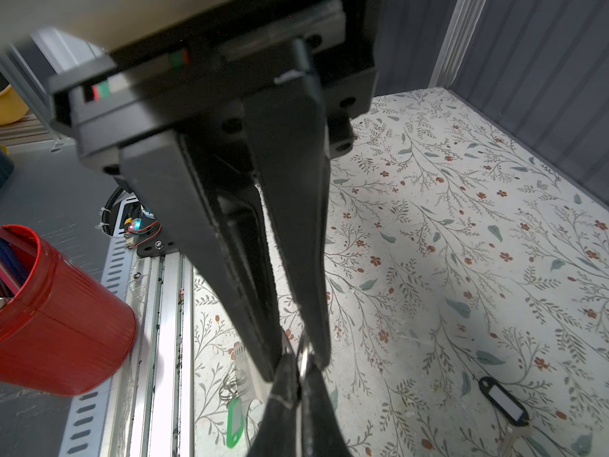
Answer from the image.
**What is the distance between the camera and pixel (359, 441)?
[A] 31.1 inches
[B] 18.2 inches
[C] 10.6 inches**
C

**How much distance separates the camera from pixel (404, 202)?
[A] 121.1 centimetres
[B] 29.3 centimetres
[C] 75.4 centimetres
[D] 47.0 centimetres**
D

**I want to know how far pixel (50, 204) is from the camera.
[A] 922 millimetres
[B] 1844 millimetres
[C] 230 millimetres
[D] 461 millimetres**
D

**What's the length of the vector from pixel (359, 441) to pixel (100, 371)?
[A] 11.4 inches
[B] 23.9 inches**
A

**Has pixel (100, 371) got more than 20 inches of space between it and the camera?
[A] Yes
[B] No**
B

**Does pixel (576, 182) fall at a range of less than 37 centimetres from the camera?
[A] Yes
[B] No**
B

